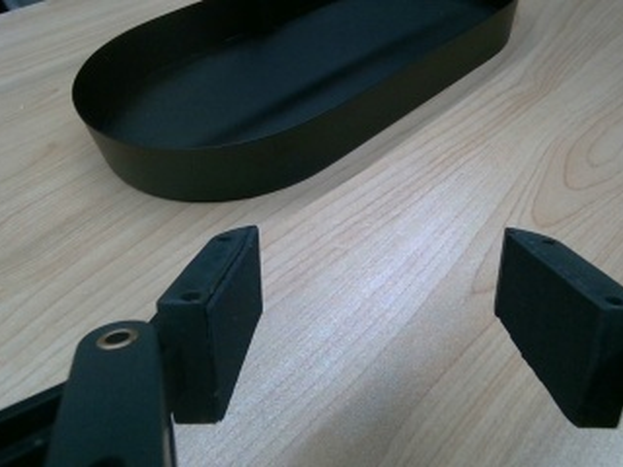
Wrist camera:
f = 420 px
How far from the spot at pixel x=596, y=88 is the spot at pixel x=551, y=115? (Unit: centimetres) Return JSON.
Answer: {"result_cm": 4.2}
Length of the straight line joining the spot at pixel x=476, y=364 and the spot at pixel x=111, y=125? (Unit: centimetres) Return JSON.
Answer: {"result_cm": 22.0}
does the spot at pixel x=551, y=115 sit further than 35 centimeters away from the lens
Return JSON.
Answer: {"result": false}
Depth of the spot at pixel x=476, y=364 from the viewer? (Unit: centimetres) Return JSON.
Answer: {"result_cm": 13.4}
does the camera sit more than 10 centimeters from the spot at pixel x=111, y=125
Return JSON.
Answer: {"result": true}
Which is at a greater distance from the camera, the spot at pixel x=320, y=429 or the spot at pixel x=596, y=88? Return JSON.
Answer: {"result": "spot at pixel x=596, y=88"}
